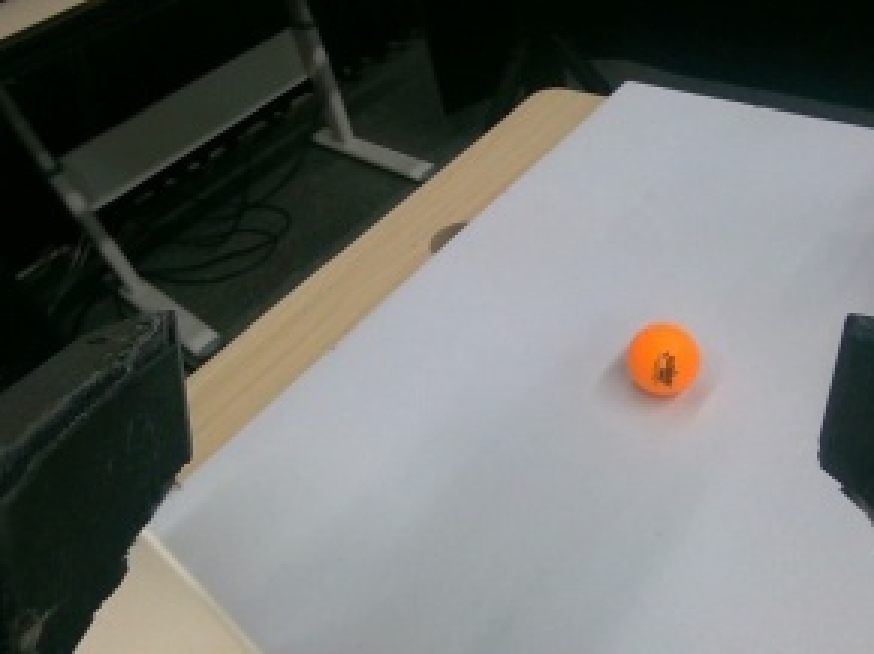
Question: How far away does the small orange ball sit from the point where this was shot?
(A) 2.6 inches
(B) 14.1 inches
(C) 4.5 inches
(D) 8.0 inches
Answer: B

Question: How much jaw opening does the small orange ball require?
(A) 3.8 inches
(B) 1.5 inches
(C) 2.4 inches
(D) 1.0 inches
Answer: B

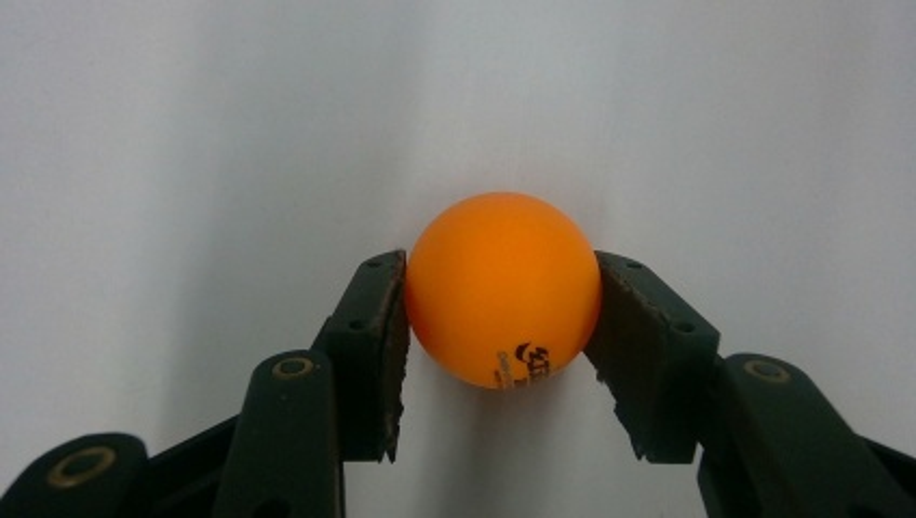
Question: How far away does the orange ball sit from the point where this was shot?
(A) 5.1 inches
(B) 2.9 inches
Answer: B

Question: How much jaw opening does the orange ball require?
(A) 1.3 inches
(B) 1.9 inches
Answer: A

